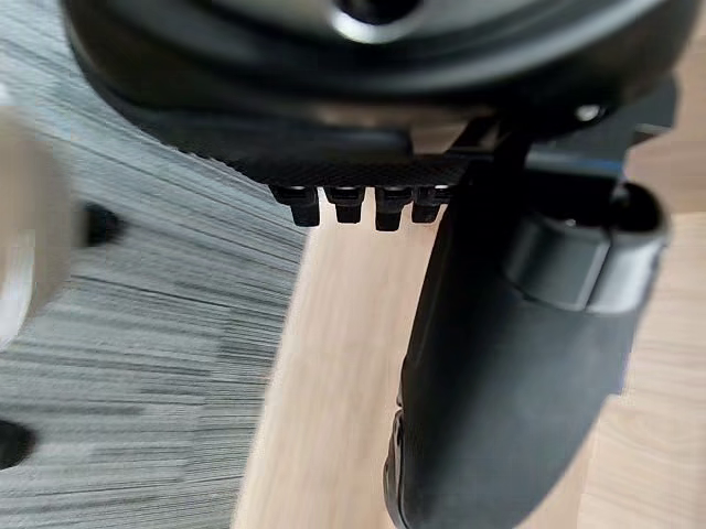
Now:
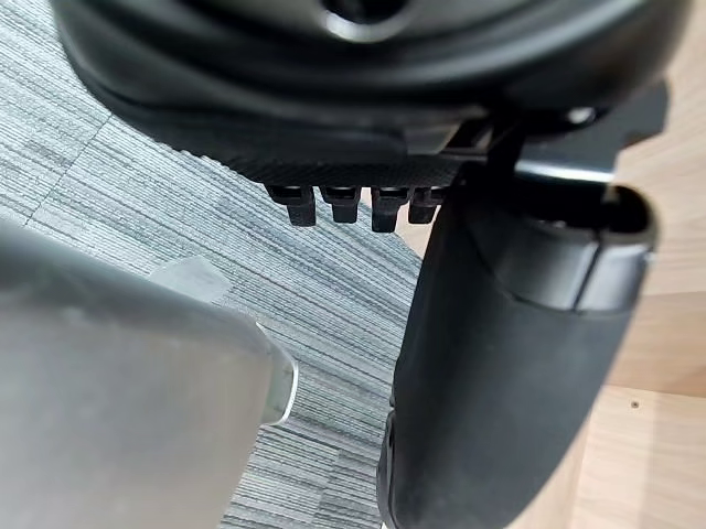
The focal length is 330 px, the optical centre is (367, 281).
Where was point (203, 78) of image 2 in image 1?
on the gripper
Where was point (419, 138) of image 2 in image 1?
on the gripper
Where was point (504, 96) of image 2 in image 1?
on the gripper
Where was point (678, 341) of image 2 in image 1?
hidden
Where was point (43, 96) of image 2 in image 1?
out of view
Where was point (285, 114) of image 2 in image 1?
on the gripper
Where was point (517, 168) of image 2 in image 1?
moved
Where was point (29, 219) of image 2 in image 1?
out of view
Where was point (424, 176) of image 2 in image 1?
on the gripper
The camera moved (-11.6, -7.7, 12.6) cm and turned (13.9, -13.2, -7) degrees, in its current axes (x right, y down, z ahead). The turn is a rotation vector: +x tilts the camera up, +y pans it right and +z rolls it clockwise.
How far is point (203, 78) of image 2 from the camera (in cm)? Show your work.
In image 1: it moves with the camera, so can't triangulate
Depth by eye: about 4.5 cm
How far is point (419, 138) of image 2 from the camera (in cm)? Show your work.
In image 1: it moves with the camera, so can't triangulate
Depth by eye: about 5.3 cm
